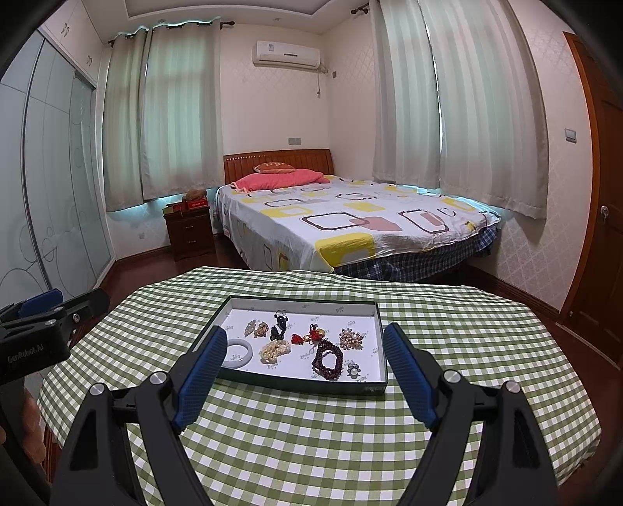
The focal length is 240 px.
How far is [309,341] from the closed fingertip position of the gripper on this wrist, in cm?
31.8

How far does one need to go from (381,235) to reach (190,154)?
2203 millimetres

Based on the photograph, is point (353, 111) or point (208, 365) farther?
point (353, 111)

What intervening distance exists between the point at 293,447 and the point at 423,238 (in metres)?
0.905

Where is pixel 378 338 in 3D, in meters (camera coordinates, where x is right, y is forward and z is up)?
(0.137, 0.406, -0.128)

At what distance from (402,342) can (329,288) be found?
0.484m

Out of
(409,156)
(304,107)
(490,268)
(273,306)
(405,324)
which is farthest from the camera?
(304,107)

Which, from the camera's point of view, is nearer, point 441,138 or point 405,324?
point 405,324

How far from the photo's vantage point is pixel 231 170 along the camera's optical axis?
237.2 centimetres

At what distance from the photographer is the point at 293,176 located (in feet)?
7.404

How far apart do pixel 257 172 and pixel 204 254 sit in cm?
102.0

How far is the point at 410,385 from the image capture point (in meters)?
0.081

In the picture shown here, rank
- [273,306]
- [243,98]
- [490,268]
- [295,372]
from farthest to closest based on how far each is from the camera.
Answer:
[243,98], [490,268], [273,306], [295,372]

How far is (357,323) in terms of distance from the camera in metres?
0.469

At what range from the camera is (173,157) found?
2000 mm

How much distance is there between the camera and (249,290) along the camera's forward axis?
609 millimetres

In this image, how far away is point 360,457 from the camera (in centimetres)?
22.1

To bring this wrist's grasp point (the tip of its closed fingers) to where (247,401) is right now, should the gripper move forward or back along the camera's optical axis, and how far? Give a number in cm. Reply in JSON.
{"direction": "forward", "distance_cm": 18.3}

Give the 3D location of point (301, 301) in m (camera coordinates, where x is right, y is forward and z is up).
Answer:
(-0.003, 0.504, -0.072)

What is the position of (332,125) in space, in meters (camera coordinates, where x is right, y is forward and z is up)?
(0.373, 2.657, 1.811)

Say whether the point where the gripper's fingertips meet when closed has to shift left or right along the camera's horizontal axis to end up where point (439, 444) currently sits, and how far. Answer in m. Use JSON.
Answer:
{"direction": "right", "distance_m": 0.037}

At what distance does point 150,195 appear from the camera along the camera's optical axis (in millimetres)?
1990

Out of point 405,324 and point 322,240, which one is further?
point 322,240

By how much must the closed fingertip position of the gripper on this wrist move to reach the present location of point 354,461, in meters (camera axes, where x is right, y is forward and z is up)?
(0.062, 0.087, -0.202)

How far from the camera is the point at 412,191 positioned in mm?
1712

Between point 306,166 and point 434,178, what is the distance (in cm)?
161.8

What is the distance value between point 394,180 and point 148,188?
2.398 meters
